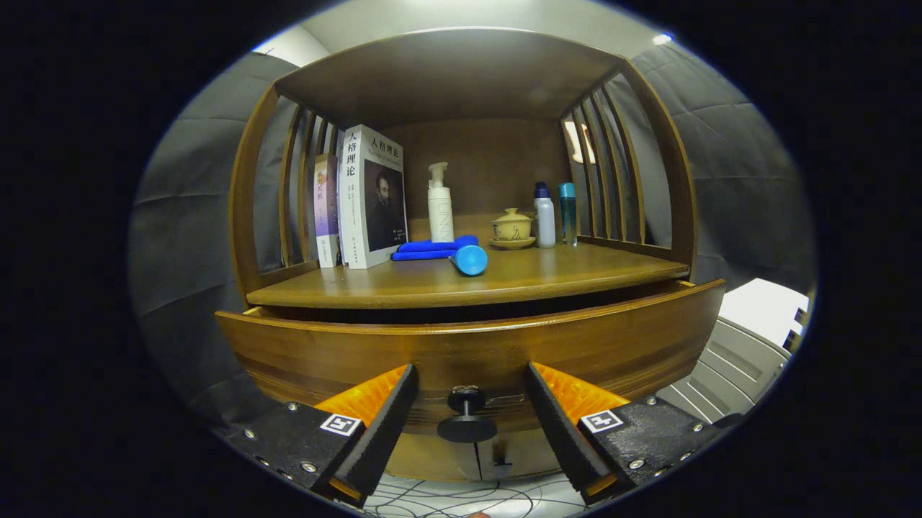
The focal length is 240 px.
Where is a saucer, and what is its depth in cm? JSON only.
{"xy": [520, 243], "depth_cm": 39.9}
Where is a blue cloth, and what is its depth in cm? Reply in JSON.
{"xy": [423, 247], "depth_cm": 38.5}
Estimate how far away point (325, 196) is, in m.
0.34
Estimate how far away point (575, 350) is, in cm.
13.9
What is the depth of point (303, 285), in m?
0.24
